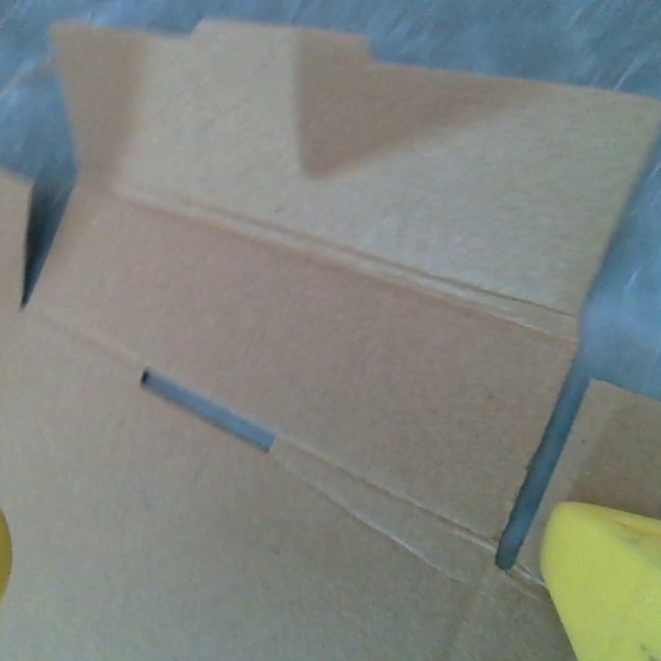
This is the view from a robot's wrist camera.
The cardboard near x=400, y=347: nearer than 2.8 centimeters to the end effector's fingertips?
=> no
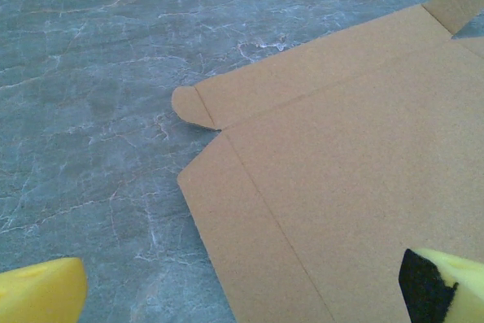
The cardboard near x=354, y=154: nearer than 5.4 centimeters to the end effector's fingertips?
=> no
